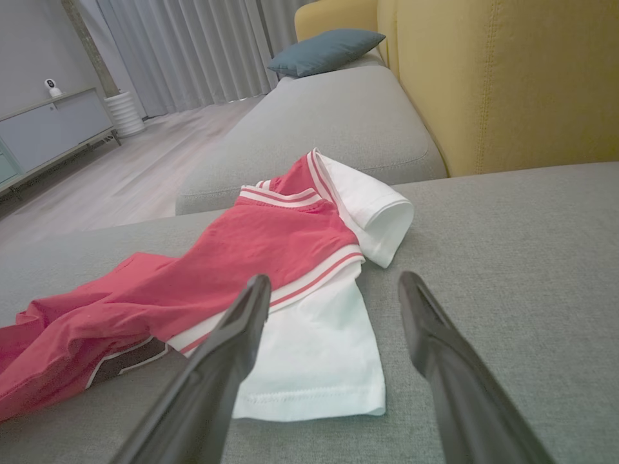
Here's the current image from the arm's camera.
Along the viewing axis, the low cabinet at (7,141) lies beyond the teal cushion at (324,51) by 20 inches.
The distance between the lens and the white sleeve at (316,348) is 8 inches.
The vector from the low cabinet at (7,141) to point (101,425) has a length of 103 inches.
The estimated distance from the teal cushion at (324,51) to the white sleeve at (316,348) is 64 inches.
